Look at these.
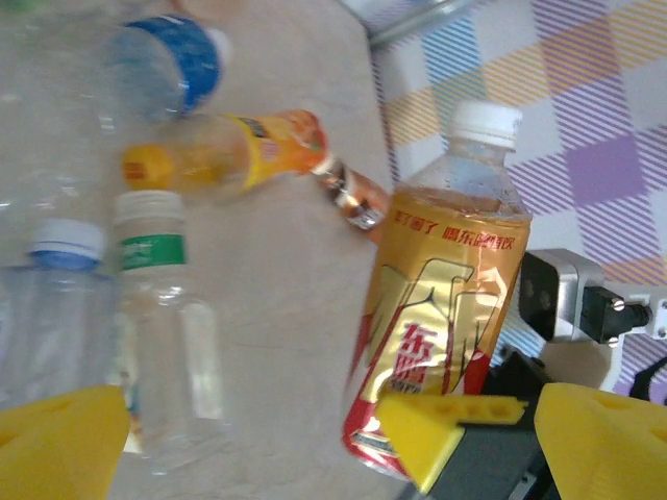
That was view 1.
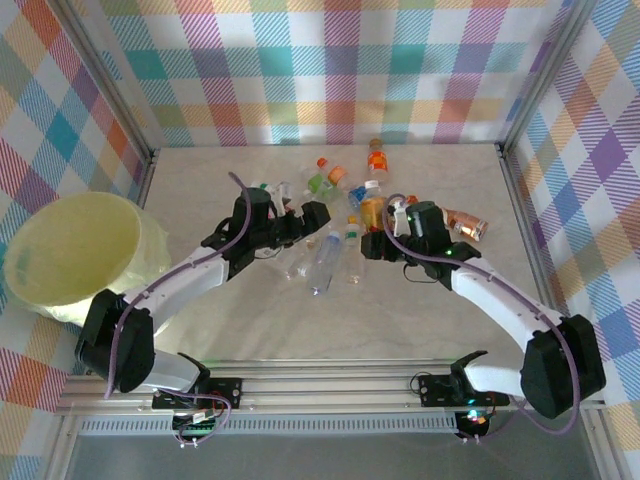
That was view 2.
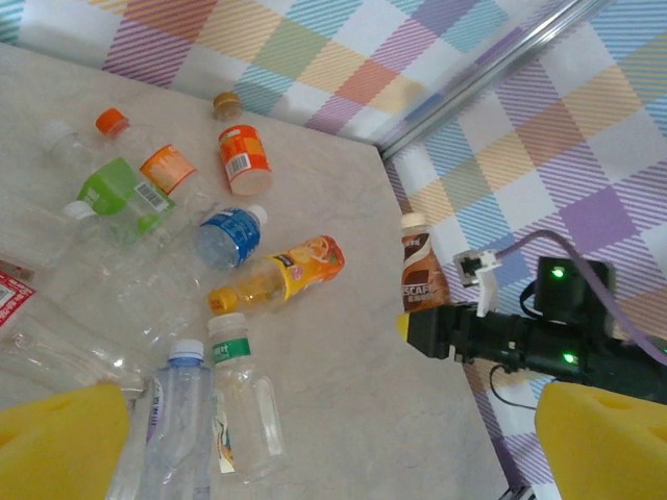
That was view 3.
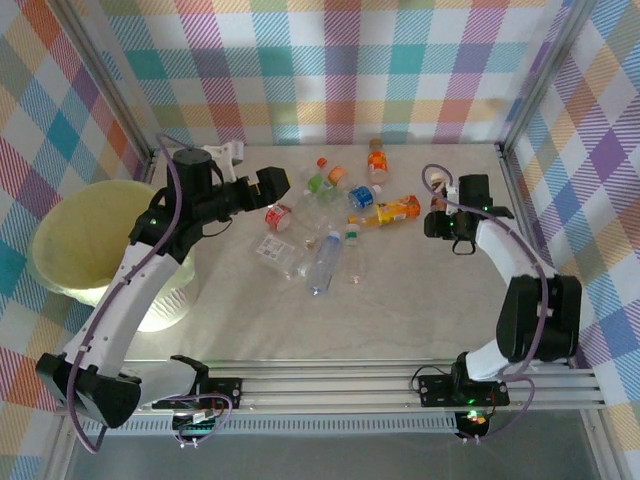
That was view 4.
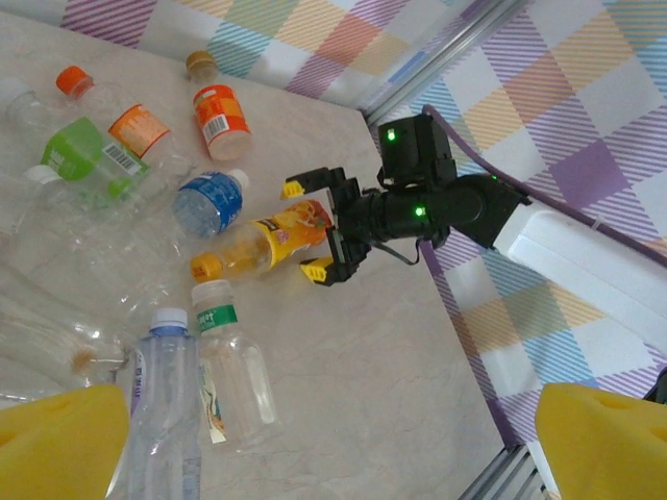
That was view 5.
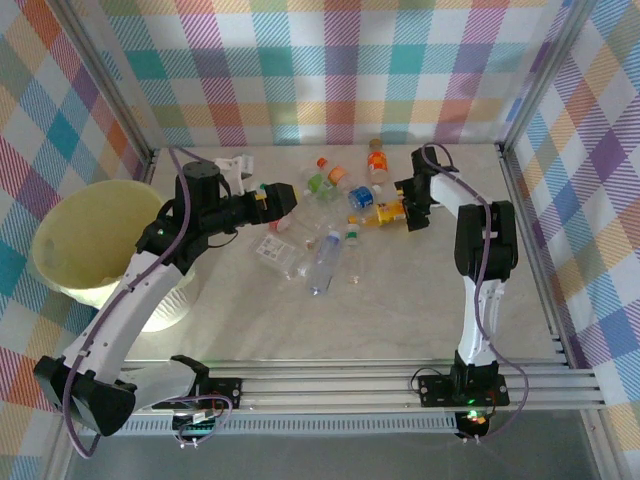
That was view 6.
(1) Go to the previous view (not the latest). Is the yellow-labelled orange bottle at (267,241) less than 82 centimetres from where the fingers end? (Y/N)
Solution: Y
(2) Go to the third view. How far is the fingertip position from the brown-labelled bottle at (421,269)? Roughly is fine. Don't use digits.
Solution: forty-three centimetres
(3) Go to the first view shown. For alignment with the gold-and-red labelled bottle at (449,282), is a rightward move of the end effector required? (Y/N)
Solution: Y
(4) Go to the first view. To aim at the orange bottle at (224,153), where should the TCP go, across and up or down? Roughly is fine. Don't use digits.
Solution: left eight centimetres; up zero centimetres
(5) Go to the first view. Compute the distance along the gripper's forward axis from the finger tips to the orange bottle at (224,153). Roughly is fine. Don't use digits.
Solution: twenty-three centimetres
